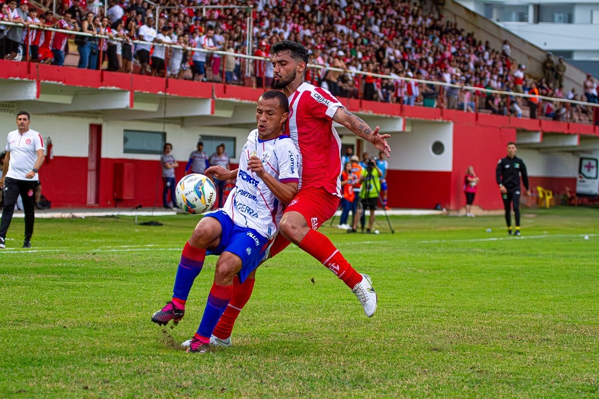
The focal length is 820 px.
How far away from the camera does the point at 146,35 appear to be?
22.7m

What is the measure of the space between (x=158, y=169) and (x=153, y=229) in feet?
25.9

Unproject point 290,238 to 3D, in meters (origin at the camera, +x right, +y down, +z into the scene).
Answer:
(-0.06, 0.28, 5.90)

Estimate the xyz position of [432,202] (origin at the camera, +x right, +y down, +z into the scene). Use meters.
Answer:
(5.51, 0.13, 34.19)

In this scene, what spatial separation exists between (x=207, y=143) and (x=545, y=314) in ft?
74.8

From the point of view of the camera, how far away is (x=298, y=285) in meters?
9.77

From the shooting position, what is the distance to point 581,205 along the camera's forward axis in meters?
43.1

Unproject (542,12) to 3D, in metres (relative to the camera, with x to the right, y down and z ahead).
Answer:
(17.60, -13.55, 59.44)

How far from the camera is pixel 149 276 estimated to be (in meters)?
10.0

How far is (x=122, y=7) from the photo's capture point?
77.3 ft

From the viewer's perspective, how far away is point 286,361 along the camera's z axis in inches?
216

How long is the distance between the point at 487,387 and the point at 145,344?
2.47 m

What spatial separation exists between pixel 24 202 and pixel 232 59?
37.9 feet

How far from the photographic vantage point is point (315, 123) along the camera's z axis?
6.36 metres

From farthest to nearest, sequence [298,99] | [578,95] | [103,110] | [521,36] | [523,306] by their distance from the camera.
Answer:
[521,36] → [578,95] → [103,110] → [523,306] → [298,99]

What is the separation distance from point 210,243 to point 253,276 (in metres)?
0.55

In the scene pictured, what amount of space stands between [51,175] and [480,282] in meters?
17.9

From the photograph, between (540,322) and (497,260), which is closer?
(540,322)

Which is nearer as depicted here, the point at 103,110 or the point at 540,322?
the point at 540,322

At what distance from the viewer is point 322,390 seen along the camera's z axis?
4723 mm

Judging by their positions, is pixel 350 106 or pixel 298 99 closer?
pixel 298 99

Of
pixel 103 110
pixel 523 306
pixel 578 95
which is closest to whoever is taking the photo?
pixel 523 306

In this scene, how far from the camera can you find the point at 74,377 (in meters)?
4.79
